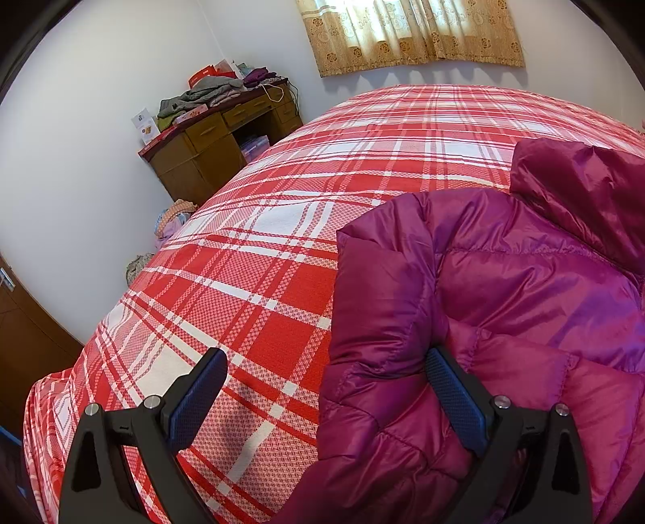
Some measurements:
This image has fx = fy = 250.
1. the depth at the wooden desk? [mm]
1138 millimeters
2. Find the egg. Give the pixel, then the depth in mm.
This image doesn't seem to have an egg in it.
